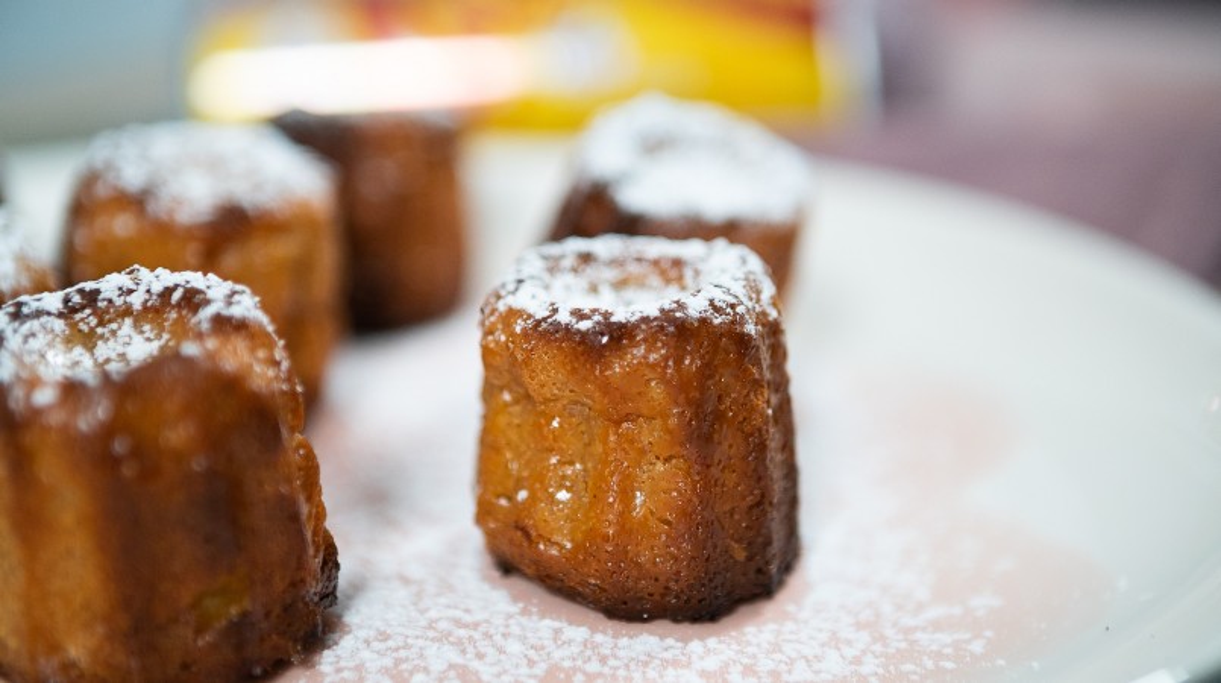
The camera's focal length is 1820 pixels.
How far away does the blurred cannelé in background near <393, 210> sit from the point where this was shot?
A: 0.870m
B: 0.427m
C: 3.610m
D: 1.772m
B
Please identify which of pixel <463, 339> and pixel <495, 349> is nearest the camera.
A: pixel <463, 339>
B: pixel <495, 349>
B
Pixel <1065, 369> — depth?
A: 0.192m
B: 0.394m
C: 1.656m
D: 0.808m
B
How far back from the lens is pixel <592, 334>?
A: 0.080m
B: 0.153m
C: 0.294m
D: 0.041m
C
